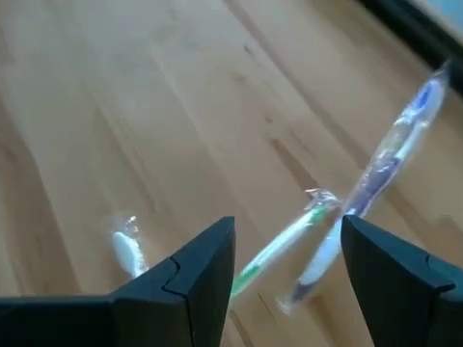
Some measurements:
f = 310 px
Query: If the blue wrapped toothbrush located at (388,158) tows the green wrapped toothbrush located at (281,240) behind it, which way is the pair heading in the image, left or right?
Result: right
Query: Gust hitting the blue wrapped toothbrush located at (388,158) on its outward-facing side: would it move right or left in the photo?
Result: left
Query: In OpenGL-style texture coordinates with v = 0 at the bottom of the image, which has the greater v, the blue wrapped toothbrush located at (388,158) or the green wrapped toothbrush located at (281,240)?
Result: the blue wrapped toothbrush
